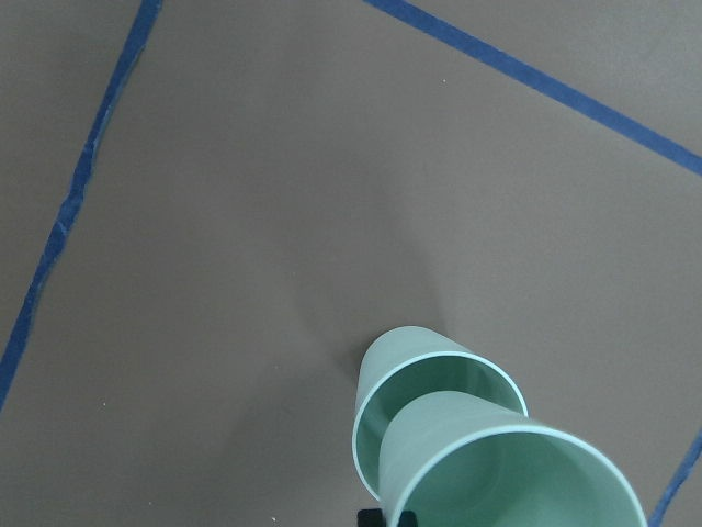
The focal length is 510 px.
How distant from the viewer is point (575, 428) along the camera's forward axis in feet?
1.00

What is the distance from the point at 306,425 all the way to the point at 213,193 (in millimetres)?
142

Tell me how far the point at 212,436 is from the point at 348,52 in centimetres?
22.7

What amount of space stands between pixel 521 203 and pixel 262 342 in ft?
0.54

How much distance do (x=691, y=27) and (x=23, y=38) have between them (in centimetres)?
35.5

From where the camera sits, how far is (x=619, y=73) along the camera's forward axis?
278 millimetres

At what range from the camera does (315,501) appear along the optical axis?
0.30m

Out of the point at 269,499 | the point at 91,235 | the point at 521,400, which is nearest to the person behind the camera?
the point at 521,400

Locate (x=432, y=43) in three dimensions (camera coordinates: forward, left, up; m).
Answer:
(0.271, -0.043, 0.118)

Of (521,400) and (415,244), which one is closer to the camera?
(521,400)

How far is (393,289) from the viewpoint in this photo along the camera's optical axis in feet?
0.94

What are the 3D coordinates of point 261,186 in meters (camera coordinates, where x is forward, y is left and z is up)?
(0.276, 0.048, 0.043)

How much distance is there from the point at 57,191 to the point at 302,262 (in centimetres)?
13.5

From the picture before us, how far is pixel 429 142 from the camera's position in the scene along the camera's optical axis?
27.8cm

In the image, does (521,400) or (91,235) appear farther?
(91,235)

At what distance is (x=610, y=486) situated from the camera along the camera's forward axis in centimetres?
17.9

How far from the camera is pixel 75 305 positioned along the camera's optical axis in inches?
10.97

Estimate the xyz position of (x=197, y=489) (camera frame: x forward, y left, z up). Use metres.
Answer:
(0.298, 0.090, -0.131)

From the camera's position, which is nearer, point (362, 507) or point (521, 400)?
point (521, 400)

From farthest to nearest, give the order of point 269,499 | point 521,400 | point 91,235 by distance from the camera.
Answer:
point 269,499 → point 91,235 → point 521,400

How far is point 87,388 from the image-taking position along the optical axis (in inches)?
11.24

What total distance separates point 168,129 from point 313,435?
0.619ft

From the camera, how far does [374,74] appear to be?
271mm
